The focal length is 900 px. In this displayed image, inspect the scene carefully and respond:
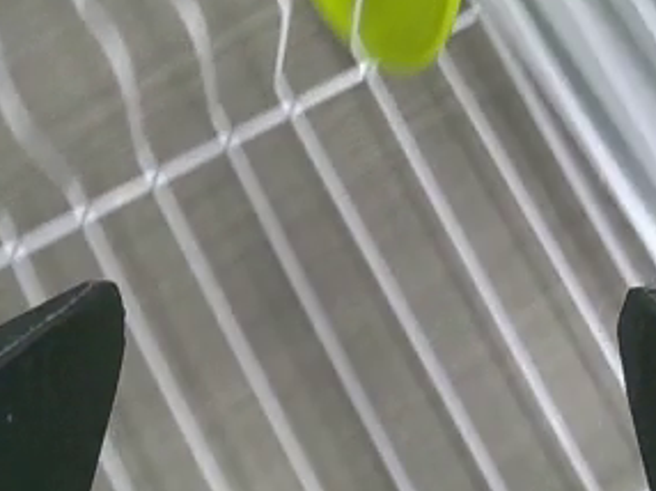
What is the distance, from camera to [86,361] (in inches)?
5.36

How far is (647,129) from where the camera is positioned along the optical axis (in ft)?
1.181

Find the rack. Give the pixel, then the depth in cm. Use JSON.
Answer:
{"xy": [173, 228], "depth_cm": 36.1}

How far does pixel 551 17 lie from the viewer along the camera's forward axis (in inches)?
14.57

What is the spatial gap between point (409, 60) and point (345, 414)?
13.7 centimetres

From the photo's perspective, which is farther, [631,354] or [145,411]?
[145,411]

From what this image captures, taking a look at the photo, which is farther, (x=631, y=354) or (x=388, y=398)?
(x=388, y=398)

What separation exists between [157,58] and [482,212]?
14.7 cm

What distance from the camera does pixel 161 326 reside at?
0.357 metres

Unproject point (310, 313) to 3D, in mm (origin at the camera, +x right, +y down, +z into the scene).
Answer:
(-6, 26, 354)

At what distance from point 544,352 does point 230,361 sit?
122 mm

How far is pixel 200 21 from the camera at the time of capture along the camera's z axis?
37.2 centimetres

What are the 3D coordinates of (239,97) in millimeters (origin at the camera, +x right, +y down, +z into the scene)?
(-36, -60, 366)

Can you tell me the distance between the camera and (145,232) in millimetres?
361

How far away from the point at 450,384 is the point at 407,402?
18mm

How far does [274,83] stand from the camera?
36.6 cm

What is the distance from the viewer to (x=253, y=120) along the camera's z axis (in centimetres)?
36.3
